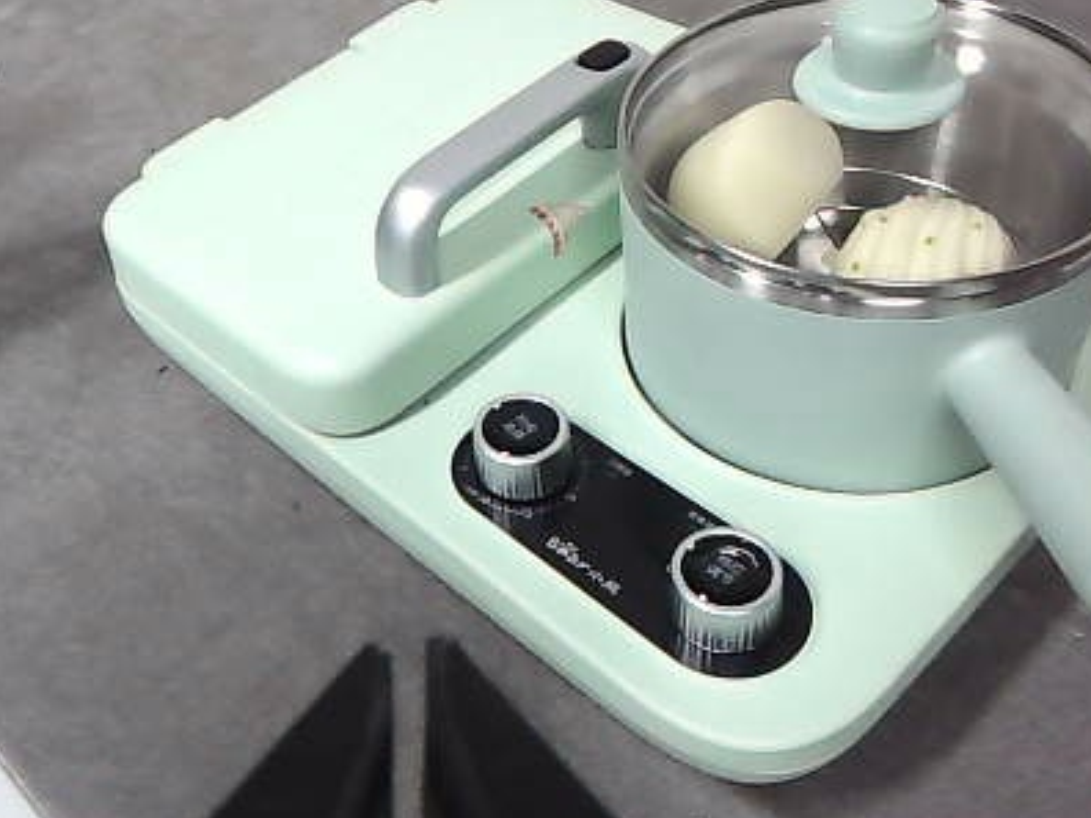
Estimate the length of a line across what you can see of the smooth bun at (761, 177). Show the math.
True size ≈ 4.3 cm
Edge pixels: (708, 132), (806, 216)
Size in the image = √((806 − 708)² + (216 − 132)²) = 129 px
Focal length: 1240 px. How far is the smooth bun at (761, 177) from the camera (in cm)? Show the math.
Depth = focal length × true size / size in the image = 1240 × 4.3 / 129 = 41.3 cm
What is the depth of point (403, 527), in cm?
43.1
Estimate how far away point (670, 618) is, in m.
0.380
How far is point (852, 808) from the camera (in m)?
0.390
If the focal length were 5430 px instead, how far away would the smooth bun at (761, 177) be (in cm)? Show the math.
Depth = focal length × true size / size in the image = 5430 × 4.3 / 129 = 181.0 cm
